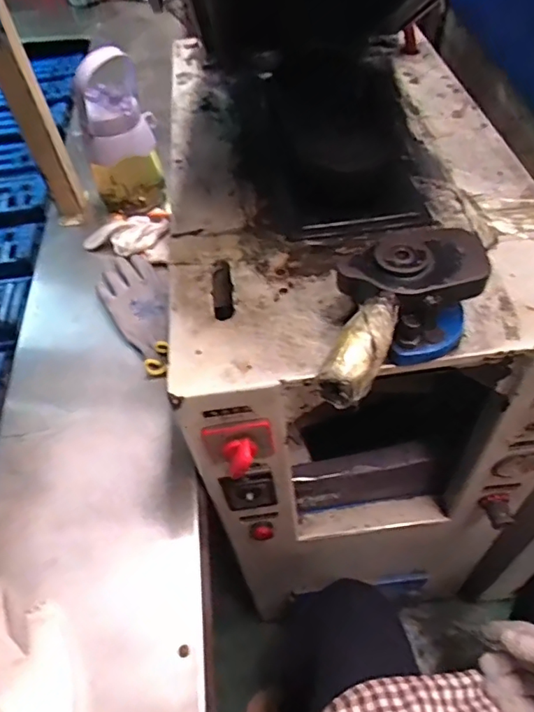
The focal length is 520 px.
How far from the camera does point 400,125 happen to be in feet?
2.19

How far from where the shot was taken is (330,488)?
0.71m

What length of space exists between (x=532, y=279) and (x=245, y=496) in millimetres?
359

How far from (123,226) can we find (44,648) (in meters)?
0.57

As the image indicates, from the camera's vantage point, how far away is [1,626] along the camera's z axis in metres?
0.45

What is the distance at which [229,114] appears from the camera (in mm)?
714

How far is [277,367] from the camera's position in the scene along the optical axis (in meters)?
0.44

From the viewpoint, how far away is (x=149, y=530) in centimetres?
52.1

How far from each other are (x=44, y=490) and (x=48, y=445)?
1.99 inches

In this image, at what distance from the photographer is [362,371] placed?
0.34 meters

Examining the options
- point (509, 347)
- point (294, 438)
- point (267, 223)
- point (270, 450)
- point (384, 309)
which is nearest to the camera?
point (384, 309)

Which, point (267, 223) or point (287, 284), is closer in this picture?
point (287, 284)

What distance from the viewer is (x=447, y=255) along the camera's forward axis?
403 mm

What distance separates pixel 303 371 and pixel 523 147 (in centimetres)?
52.9

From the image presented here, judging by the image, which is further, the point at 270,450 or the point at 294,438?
the point at 294,438

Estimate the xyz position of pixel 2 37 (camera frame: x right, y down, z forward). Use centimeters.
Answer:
(-32.4, -39.0, 63.9)

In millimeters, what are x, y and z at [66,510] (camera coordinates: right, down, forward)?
(-205, 159, 534)

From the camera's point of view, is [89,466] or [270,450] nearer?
[270,450]

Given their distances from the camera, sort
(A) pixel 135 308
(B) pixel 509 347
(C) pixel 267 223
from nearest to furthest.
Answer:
(B) pixel 509 347, (C) pixel 267 223, (A) pixel 135 308

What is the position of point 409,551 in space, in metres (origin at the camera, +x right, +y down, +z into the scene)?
(0.245, 0.337, 0.899)

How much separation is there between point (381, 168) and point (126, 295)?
365 mm

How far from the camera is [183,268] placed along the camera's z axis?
52.5cm

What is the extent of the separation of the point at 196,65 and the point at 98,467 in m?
0.64
